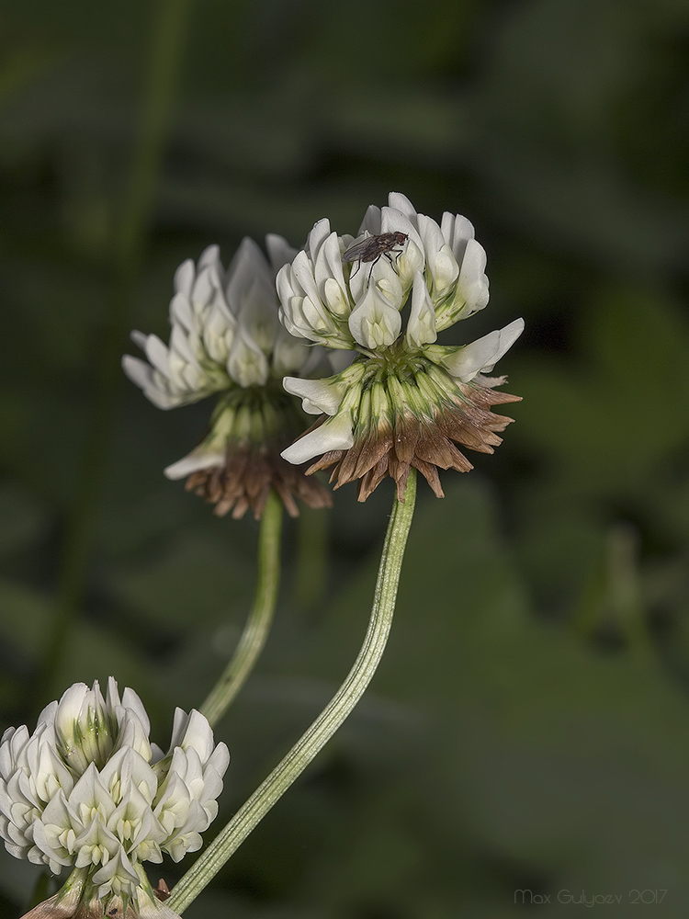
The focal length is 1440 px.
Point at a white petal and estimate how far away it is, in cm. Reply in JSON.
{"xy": [483, 352], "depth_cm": 10.4}
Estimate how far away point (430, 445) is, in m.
0.106
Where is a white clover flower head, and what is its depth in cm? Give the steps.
Pixel: (394, 356)
Opposite edges: (389, 198), (402, 499)
Span in the image = √((402 − 389)² + (499 − 198)²) = 301 px
Physical span ≈ 2.2 cm
Depth = focal length × physical span / span in the image = 1440 × 2.2 / 301 = 10.5 cm
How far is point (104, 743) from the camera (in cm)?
10.4
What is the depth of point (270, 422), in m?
0.124
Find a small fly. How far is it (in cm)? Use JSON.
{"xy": [375, 248], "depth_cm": 10.4}
